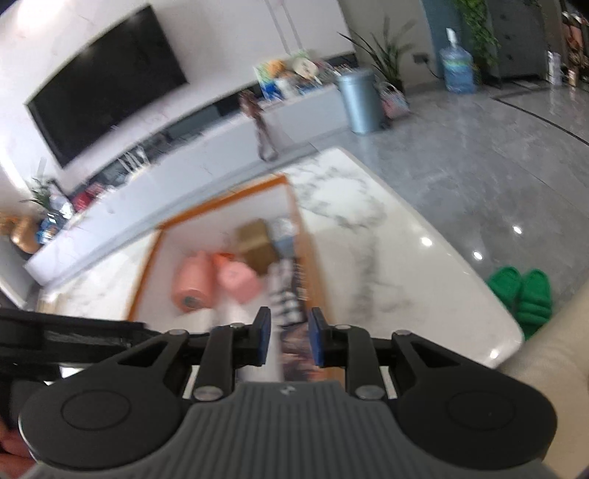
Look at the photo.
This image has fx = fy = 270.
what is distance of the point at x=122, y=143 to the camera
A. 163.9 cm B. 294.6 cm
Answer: A. 163.9 cm
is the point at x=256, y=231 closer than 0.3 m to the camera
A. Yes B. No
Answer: B. No
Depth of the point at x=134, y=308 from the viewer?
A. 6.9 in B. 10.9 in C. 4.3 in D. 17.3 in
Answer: B. 10.9 in
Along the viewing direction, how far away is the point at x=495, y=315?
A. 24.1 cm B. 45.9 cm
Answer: A. 24.1 cm
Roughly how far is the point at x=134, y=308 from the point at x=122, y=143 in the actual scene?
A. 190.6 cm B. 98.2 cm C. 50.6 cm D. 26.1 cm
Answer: A. 190.6 cm
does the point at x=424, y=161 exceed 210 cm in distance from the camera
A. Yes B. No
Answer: B. No
